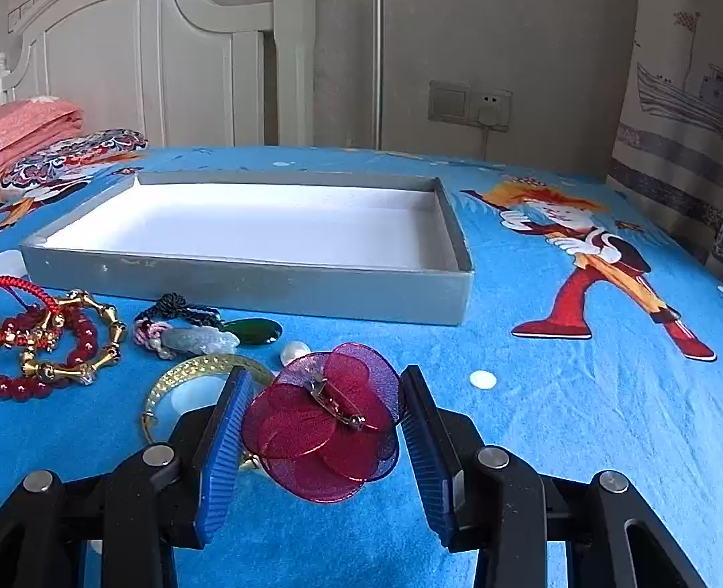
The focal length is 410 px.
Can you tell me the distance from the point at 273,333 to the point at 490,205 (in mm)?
280

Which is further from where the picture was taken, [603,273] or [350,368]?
[603,273]

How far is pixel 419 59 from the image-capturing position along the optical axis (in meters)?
0.764

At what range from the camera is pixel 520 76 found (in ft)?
2.360

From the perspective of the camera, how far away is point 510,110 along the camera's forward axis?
761mm

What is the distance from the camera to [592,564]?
54 millimetres

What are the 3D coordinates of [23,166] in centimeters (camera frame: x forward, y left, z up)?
(62.5, 70.5, 26.4)

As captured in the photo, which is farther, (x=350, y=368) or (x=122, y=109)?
(x=122, y=109)

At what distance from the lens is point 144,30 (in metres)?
0.840

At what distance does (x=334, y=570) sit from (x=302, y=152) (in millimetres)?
517

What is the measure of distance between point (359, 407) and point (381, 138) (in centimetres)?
77.2

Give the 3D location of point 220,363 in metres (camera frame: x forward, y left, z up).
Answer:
(0.174, 0.062, -0.031)

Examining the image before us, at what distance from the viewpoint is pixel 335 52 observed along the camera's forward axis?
2.641 ft

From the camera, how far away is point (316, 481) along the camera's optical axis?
9.4 centimetres

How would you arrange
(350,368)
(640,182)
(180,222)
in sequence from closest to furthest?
(350,368), (180,222), (640,182)

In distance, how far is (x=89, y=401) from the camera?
0.151 meters

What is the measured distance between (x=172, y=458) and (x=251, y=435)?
0.031 m

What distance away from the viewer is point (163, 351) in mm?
177

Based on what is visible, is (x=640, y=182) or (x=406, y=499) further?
(x=640, y=182)

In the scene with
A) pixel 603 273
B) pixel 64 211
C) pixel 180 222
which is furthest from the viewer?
pixel 64 211

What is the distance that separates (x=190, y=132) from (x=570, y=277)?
993mm

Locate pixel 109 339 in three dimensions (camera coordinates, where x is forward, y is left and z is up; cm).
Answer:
(18.2, 12.8, -2.5)

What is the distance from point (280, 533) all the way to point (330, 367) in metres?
0.059
